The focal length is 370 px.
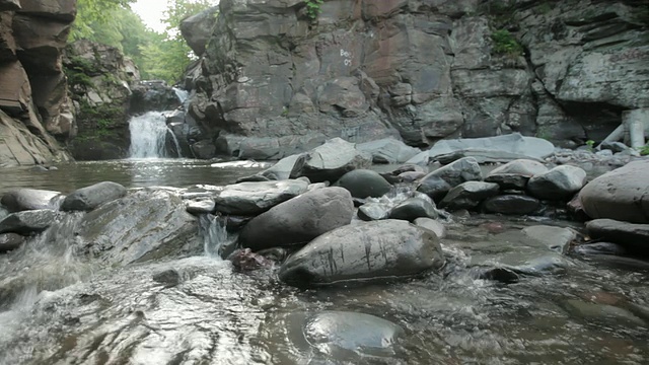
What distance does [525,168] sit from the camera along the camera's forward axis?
4527 mm

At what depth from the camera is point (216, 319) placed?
2.16 m

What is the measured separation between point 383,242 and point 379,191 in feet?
6.83

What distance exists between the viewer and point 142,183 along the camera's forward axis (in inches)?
242

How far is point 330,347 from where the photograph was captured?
70.4 inches

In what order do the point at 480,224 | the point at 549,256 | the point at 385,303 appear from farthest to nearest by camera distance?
1. the point at 480,224
2. the point at 549,256
3. the point at 385,303

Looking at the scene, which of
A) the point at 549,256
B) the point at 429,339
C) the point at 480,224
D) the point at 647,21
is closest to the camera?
the point at 429,339

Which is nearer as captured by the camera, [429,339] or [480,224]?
[429,339]

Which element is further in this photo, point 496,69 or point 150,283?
point 496,69

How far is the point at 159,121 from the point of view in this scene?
55.5 feet

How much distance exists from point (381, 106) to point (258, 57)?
5122 millimetres

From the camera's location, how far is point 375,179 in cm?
495

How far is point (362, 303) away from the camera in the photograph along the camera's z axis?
7.63 ft

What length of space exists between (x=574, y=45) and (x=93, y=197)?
14.4 metres

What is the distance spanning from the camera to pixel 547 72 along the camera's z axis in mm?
12836

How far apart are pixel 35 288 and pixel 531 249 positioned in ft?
12.4

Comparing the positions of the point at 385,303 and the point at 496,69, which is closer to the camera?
the point at 385,303

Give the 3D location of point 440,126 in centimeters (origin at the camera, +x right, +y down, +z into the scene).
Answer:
(428, -207, 1358)

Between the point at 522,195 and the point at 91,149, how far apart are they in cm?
1660

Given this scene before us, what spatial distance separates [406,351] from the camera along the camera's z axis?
1.78 metres

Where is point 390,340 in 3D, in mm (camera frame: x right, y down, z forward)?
(335, 795, 1858)

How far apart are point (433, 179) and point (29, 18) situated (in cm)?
1228

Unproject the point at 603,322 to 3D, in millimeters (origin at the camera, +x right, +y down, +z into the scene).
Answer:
(1500, 754, 1980)
